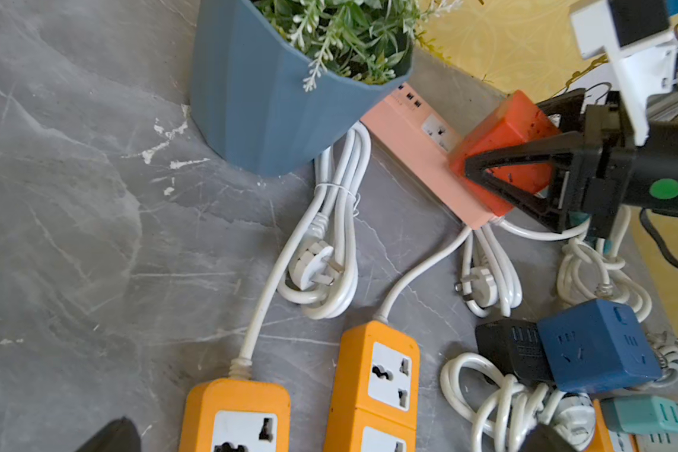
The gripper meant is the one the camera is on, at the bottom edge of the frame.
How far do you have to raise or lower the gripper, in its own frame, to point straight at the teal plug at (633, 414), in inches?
8.4 in down.
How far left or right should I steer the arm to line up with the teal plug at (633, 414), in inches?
10.8 in to the right.
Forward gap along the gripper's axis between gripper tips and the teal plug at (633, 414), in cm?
17.7 cm.
